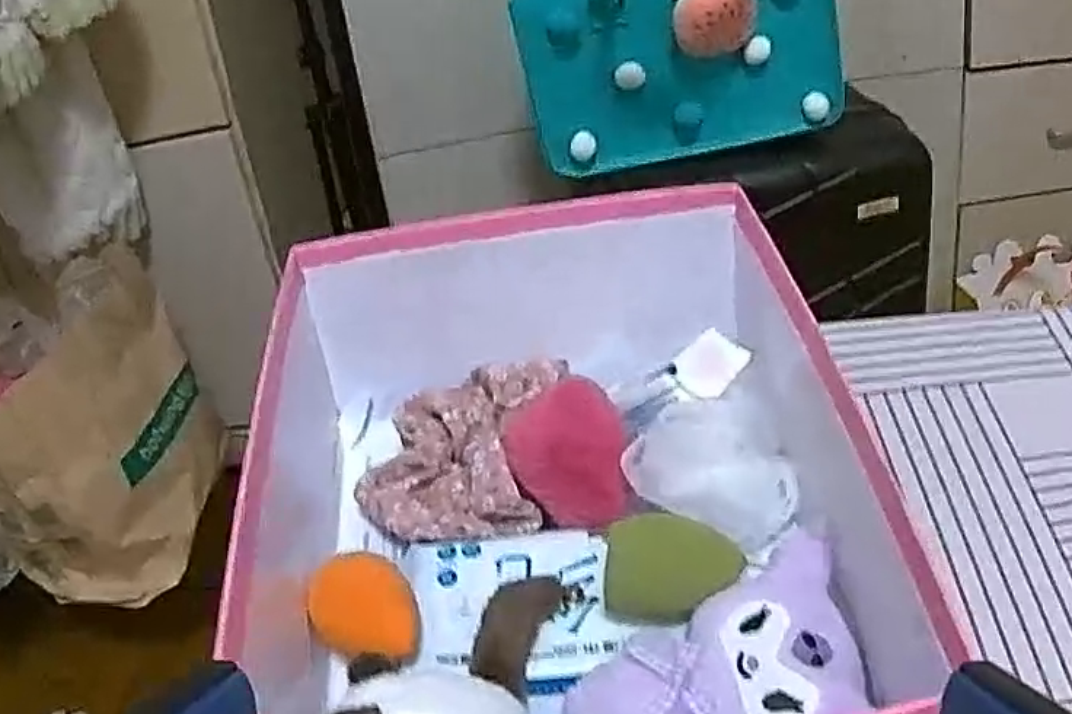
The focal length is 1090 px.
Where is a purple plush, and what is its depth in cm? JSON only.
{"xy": [737, 672], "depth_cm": 34.7}
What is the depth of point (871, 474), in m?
0.327
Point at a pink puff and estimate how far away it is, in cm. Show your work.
Pixel: (570, 453)
Edge pixels: (520, 488), (627, 428)
Size in pixels = sqrt((627 - 520)^2 + (488 - 428)^2) = 123 px
True size ≈ 4.8 cm
Distance = focal length * true size / size in pixels = 1090 * 4.8 / 123 = 42.5 cm
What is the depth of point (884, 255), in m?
1.048
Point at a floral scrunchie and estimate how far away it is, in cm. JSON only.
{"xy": [446, 468], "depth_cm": 45.5}
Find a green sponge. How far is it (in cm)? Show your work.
Pixel: (672, 563)
Edge pixels: (605, 569), (745, 569)
Size in pixels = 745 - 605 = 140 px
True size ≈ 4.9 cm
Distance = focal length * true size / size in pixels = 1090 * 4.9 / 140 = 38.1 cm
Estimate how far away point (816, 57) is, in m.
0.947
